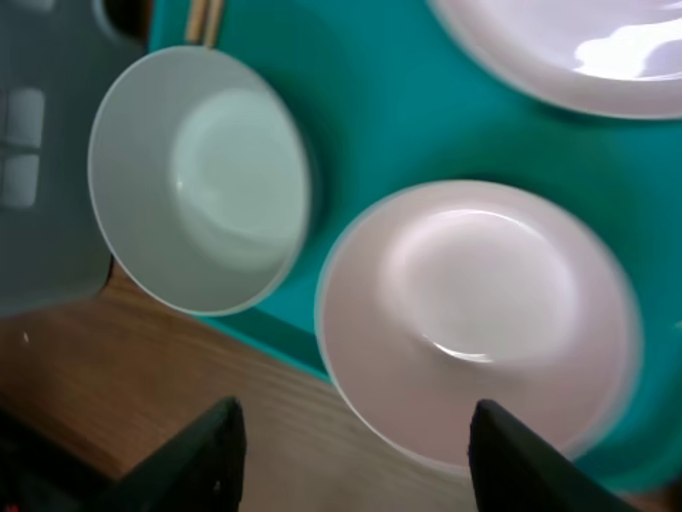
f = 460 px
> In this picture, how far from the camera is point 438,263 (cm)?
21.1
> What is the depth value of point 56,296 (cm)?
27.9
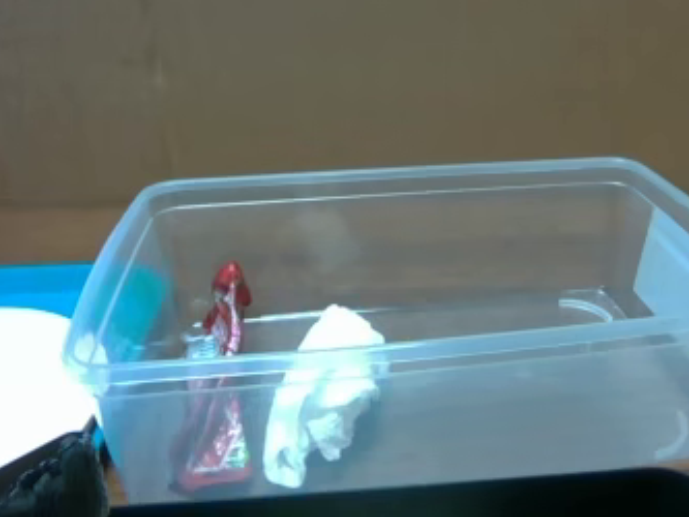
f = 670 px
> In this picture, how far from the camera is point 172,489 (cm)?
31.2
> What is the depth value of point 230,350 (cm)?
37.3
